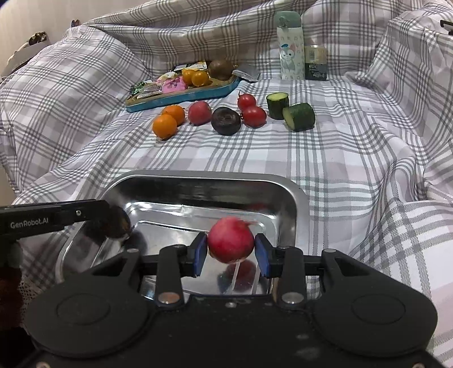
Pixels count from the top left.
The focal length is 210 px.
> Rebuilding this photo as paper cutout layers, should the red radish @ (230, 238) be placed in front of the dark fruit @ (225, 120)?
Yes.
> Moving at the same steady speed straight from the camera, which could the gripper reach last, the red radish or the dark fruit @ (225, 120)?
The dark fruit.
